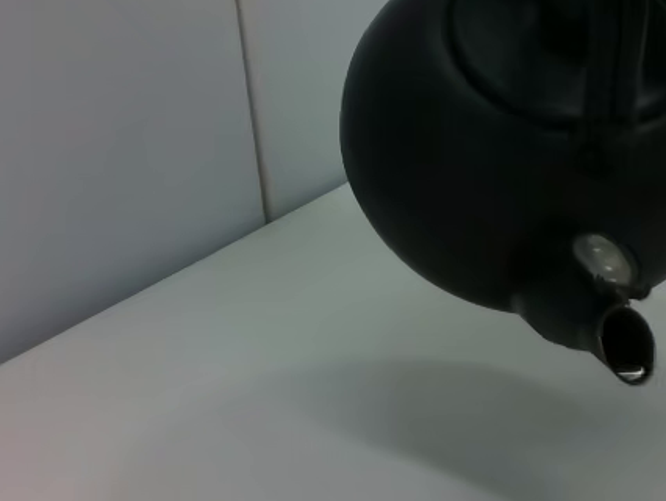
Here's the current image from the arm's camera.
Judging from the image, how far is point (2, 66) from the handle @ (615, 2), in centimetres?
29.1
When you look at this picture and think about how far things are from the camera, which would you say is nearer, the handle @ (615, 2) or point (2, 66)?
handle @ (615, 2)
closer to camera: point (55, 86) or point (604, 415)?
point (604, 415)
